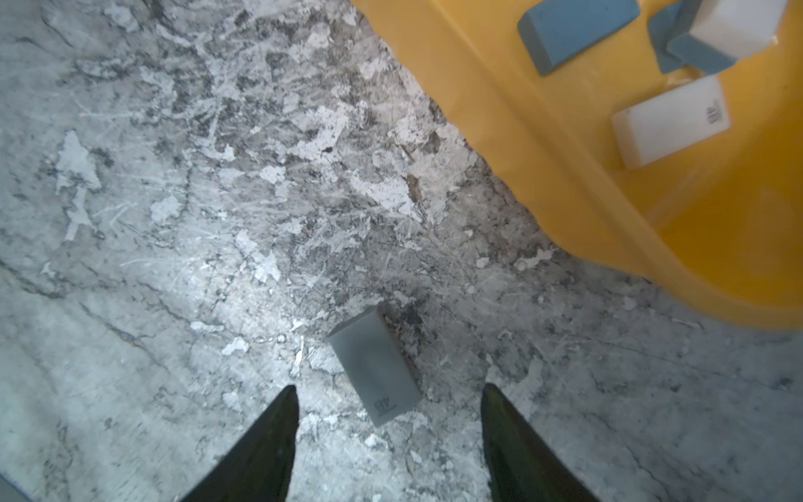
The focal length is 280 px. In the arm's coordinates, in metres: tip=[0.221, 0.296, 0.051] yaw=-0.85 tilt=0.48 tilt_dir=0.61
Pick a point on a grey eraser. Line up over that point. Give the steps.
Grey eraser: pixel (375, 365)
Where the gripper would land: (390, 367)
Gap right in the picture ~ -0.006 m
Gap up in the picture ~ 0.001 m
Picture right, in the arm's axes = (cos(yaw), sin(yaw)) = (cos(-0.85), sin(-0.85)) = (0.660, -0.751)
Picture up, in the arm's axes = (-sin(yaw), cos(yaw)) = (0.751, 0.660)
Move = gap right * picture right + gap up * picture up = -0.006 * (0.660, -0.751) + 0.001 * (0.751, 0.660) = (-0.003, 0.005) m
New position = tip + move = (0.221, 0.296) + (-0.003, 0.005) = (0.218, 0.301) m
Distance to move = sqrt((-0.003)**2 + 0.005**2) = 0.006 m
Already lined up (within 0.02 m)? 0.006 < 0.02, so yes
